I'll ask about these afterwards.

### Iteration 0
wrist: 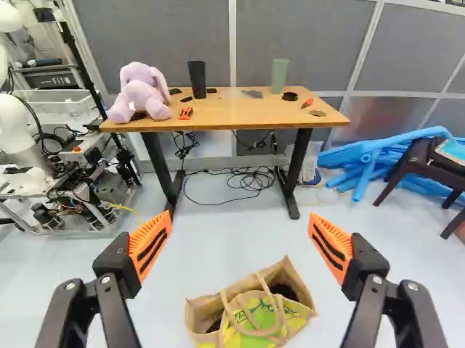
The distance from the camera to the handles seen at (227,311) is 56.7cm.

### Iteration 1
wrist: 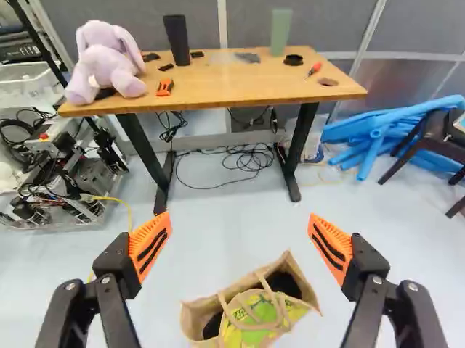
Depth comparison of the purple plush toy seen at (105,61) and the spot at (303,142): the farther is the spot at (303,142).
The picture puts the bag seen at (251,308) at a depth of 61.2cm.
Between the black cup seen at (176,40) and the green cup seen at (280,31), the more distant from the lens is the green cup.

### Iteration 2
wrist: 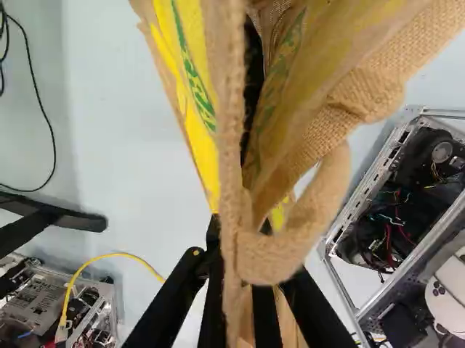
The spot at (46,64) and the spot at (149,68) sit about 34.0cm from each other.
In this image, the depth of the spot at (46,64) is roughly 51.8cm.
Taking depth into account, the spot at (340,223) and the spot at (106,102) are 88.5cm apart.
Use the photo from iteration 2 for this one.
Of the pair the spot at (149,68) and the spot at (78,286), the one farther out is the spot at (78,286).
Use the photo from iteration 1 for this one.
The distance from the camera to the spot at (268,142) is 153.0cm.
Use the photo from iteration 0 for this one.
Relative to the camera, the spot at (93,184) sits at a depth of 89.1cm.
